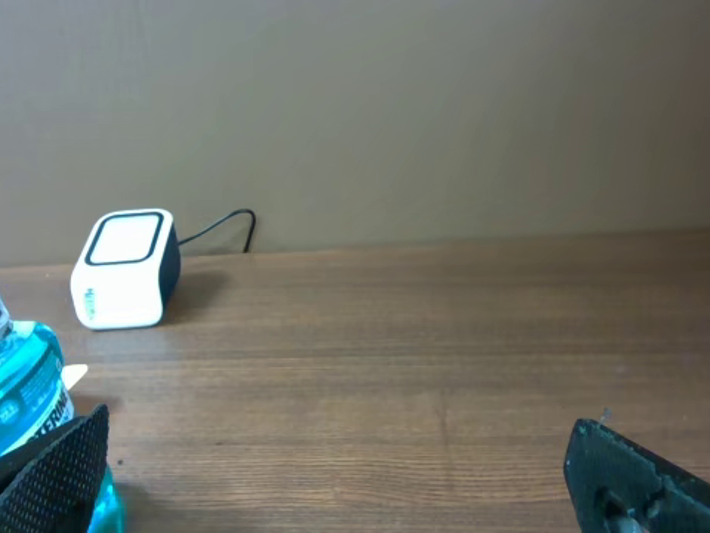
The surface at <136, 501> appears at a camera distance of 29.6 centimeters.
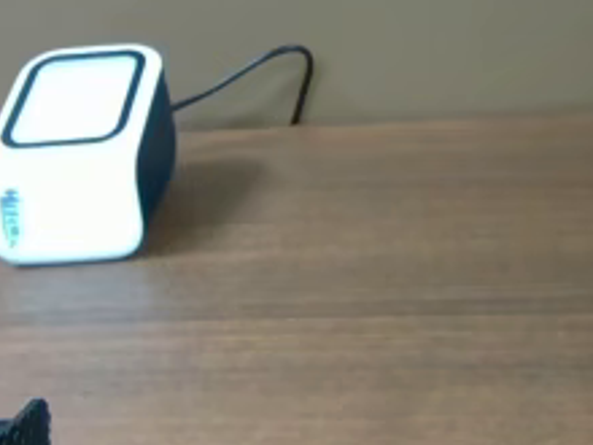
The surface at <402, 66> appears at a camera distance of 61.5 centimeters.
